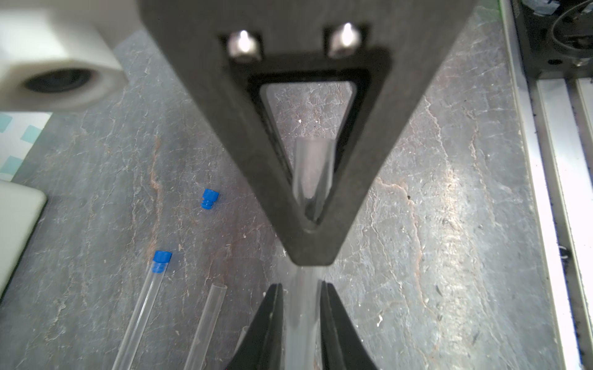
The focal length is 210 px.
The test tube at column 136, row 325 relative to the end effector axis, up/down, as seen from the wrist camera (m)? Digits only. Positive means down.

0.135

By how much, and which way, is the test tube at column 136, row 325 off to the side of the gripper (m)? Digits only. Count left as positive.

0.169

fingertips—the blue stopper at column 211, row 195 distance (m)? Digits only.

0.175

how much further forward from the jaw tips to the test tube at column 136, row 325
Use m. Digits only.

0.065

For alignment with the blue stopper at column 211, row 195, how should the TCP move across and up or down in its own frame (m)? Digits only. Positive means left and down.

[0.101, 0.033]

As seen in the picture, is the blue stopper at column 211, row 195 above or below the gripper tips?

above

